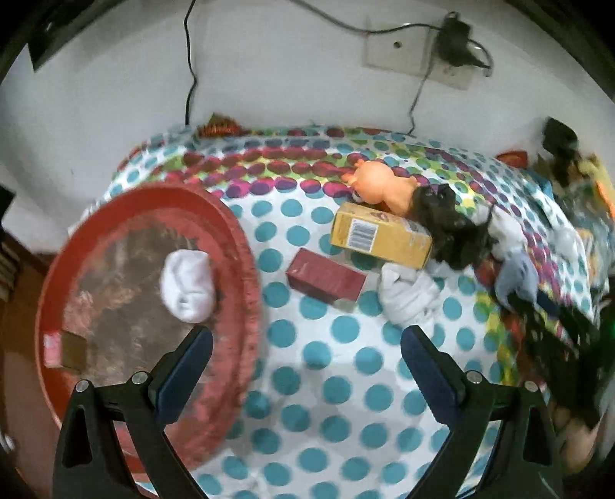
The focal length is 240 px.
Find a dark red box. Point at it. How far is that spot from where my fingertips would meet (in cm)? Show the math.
Where the fingertips would meet: pixel (306, 322), depth ≈ 13.1 cm
Dark red box: pixel (312, 274), depth ≈ 18.9 cm
Ahead = object depth - fingertip depth = 18.9 - 13.1 = 5.8 cm
Right of the fingertips ≈ 0.5 cm
Down from the fingertips ≈ -2.4 cm
Straight-line distance = sqrt(ahead^2 + right^2 + down^2) = sqrt(5.8^2 + 0.5^2 + (-2.4)^2) = 6.3 cm
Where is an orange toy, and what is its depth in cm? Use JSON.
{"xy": [374, 180], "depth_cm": 22.7}
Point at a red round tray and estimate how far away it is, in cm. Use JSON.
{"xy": [186, 212], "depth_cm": 25.7}
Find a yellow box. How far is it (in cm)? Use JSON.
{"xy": [364, 229], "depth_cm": 18.9}
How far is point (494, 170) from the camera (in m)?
0.31
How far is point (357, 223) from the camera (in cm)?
18.9
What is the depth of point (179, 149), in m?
0.29
